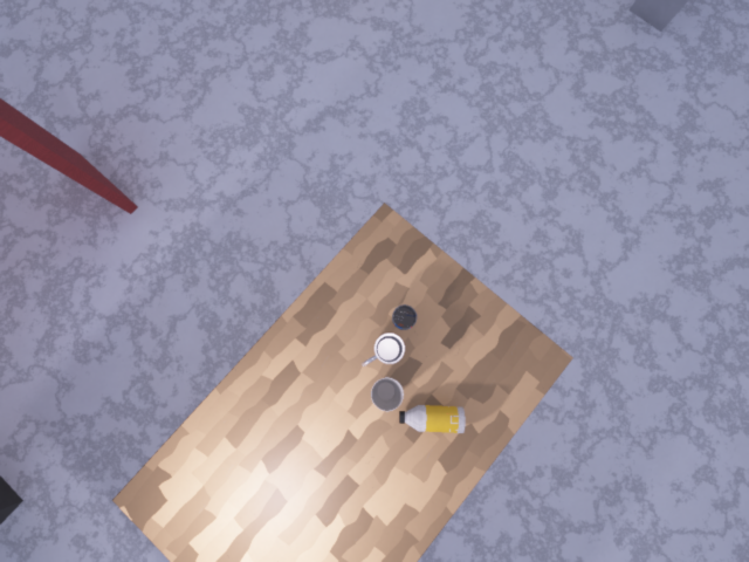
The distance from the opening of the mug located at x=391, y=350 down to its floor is 84 millimetres.
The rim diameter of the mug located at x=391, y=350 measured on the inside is 64 millimetres.
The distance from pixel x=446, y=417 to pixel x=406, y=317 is 263 millimetres.
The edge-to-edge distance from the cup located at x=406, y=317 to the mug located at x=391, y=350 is 23 millimetres.
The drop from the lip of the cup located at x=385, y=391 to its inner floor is 99 millimetres.
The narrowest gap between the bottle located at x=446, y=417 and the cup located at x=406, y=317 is 187 millimetres.
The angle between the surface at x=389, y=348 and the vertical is 89 degrees.
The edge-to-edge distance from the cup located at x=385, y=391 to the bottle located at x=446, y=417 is 26 millimetres.
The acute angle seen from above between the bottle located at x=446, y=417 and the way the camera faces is 88 degrees.
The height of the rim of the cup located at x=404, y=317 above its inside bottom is 39 millimetres.
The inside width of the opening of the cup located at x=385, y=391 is 73 millimetres.
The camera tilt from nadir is 11 degrees.
